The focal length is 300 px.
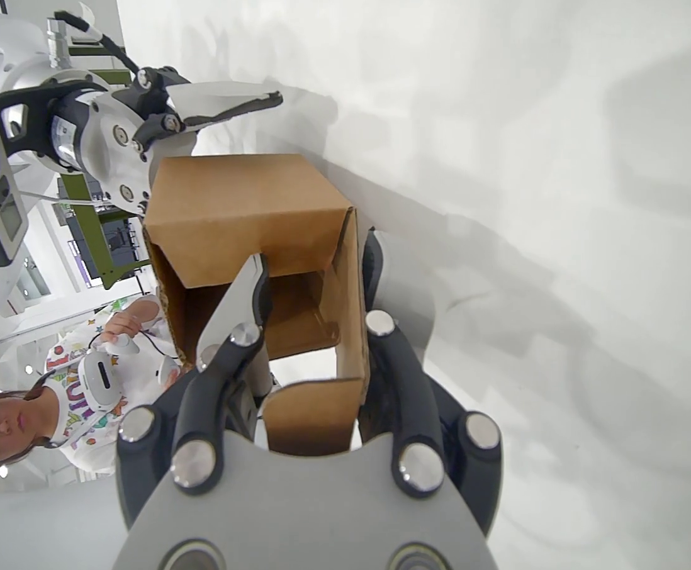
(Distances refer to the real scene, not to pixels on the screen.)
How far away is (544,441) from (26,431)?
1.001 m

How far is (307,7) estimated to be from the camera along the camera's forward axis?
13.8cm

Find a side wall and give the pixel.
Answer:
[350, 291]

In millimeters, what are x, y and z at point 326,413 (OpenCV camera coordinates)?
(-5, 32, 77)

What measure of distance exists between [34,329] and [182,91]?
6.668 metres

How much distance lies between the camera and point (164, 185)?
128 millimetres

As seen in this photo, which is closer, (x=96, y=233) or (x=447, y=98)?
(x=447, y=98)

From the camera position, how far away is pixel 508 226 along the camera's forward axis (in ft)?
0.376

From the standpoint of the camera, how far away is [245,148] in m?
0.244

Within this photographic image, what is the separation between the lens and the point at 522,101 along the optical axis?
0.309 feet

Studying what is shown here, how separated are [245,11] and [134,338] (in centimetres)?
89.8

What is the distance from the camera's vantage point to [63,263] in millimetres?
4460

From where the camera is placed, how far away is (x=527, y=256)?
0.114m

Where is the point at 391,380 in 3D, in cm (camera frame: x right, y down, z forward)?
(1.1, 2.4, 7.6)

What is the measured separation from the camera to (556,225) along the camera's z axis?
0.336ft

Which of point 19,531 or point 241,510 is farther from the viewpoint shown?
point 19,531

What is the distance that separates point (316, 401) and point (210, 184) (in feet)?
0.359
